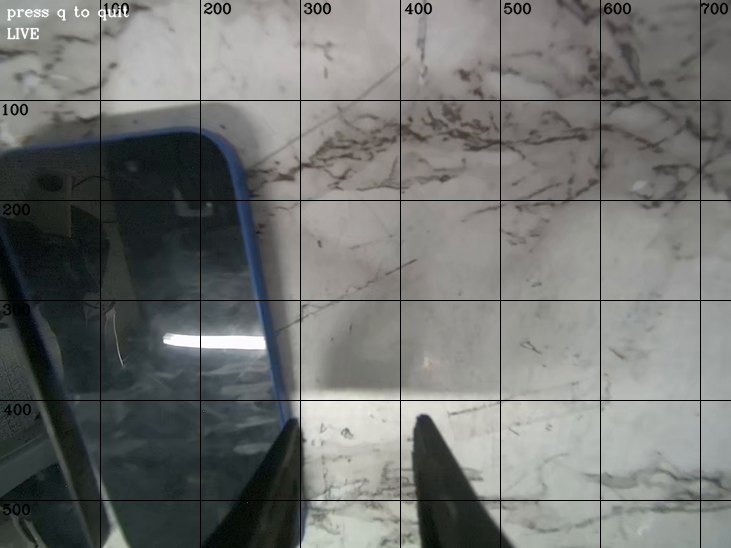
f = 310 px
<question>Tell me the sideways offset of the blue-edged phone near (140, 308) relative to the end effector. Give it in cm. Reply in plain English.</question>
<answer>From here, 6.5 cm to the left.</answer>
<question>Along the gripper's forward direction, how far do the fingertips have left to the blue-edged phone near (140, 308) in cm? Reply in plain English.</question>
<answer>The blue-edged phone near (140, 308) is 1.8 cm ahead.</answer>
